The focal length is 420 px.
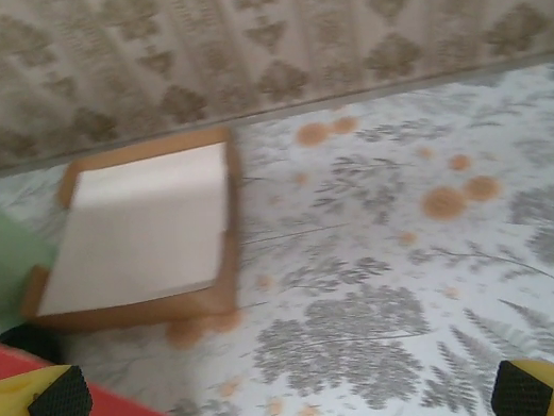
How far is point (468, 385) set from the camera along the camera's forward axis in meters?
0.313

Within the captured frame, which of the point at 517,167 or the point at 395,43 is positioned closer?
the point at 517,167

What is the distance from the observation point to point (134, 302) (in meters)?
0.373

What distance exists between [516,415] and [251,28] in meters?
0.484

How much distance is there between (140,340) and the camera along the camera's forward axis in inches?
16.34

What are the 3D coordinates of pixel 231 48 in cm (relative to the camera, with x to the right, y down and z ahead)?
(-5.5, -19.2, 51.0)

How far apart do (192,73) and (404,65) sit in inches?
10.61

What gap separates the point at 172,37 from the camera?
49.9cm

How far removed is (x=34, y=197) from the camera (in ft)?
1.945

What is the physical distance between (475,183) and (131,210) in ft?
1.194

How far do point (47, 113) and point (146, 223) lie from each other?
0.939 feet

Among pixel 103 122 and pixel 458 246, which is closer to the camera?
pixel 458 246

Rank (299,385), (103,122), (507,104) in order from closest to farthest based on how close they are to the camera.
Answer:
(299,385) → (507,104) → (103,122)

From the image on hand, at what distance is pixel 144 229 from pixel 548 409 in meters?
0.406

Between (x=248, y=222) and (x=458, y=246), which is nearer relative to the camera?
(x=458, y=246)

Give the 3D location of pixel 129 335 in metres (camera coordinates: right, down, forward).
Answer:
(-0.151, 0.131, 0.422)

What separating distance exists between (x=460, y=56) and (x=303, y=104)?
0.206 m

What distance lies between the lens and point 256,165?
51.0 centimetres

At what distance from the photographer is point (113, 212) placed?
1.531 ft

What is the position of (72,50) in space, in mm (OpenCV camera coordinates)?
(-248, -191, 514)

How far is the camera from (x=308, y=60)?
0.522m

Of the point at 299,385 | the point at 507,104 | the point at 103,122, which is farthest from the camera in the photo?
the point at 103,122

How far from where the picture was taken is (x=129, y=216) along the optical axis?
454 mm
